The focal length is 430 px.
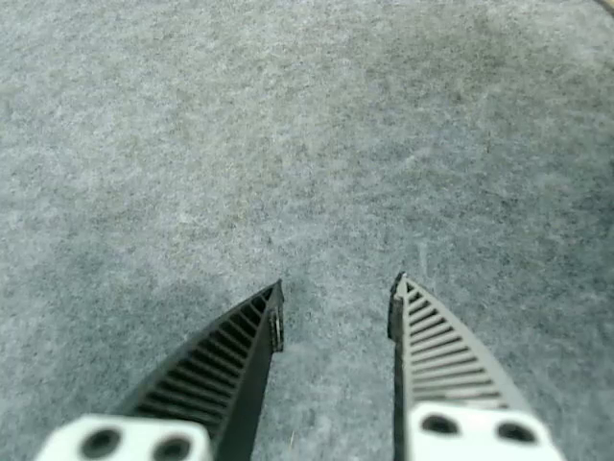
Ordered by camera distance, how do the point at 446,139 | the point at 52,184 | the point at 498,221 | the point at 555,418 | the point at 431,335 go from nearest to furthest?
the point at 431,335 → the point at 555,418 → the point at 498,221 → the point at 446,139 → the point at 52,184

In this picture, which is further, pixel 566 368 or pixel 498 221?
pixel 498 221

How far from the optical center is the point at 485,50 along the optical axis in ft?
0.75

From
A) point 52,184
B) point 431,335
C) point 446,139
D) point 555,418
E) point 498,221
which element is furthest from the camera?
point 52,184

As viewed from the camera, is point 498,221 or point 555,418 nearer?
point 555,418

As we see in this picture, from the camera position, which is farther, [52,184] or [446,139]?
[52,184]

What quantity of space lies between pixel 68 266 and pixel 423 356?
17.7cm

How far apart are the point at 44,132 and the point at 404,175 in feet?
0.67

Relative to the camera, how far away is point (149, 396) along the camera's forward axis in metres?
0.09

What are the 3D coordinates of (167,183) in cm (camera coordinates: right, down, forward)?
(-7.0, -2.3, 21.9)

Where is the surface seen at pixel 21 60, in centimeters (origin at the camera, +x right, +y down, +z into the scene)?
(-18.9, -11.2, 28.7)

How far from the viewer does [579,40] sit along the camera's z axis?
22.2cm

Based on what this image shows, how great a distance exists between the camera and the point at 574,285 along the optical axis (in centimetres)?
16.6

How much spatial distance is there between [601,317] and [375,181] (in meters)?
0.10

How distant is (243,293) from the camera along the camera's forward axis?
18.4cm

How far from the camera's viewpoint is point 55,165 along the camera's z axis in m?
0.24

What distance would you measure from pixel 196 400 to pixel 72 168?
191 mm

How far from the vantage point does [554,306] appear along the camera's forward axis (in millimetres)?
164

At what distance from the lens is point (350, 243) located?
188 mm

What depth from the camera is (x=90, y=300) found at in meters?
0.19

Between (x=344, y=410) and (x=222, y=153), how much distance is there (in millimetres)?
136

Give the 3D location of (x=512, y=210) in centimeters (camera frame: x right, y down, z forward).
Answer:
(8.8, -0.8, 18.4)

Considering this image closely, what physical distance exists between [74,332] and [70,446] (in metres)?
0.13
